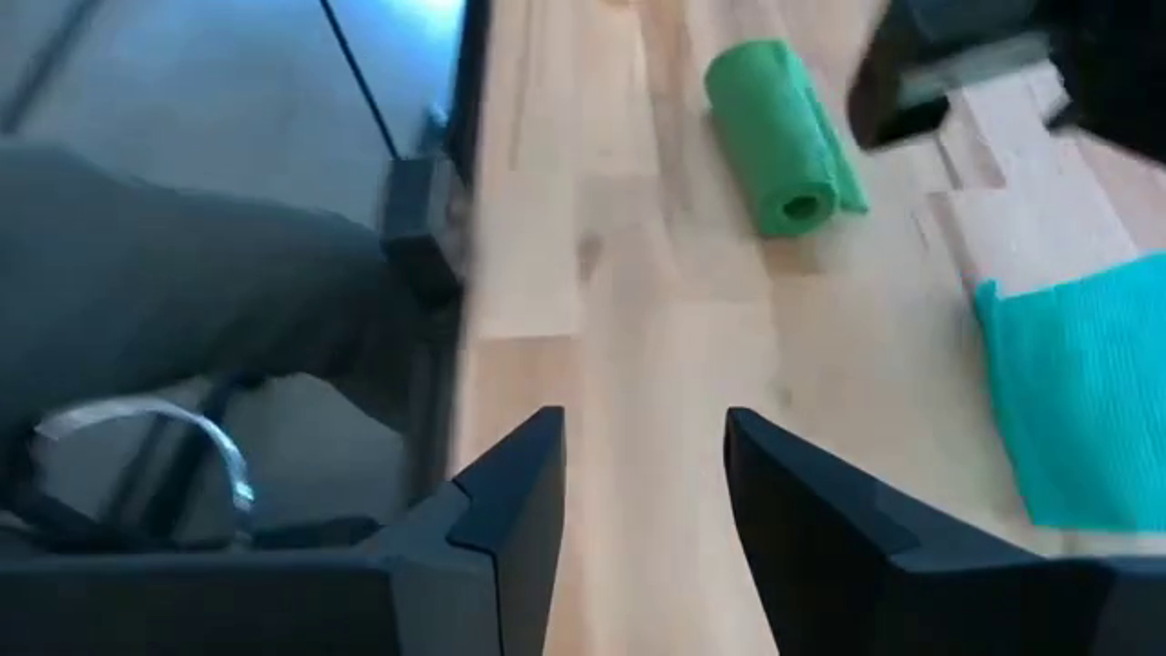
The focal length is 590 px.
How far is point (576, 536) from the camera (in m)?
0.221
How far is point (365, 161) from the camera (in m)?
1.349
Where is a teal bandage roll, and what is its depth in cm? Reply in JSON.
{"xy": [775, 130], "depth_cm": 27.4}
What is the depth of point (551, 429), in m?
0.095
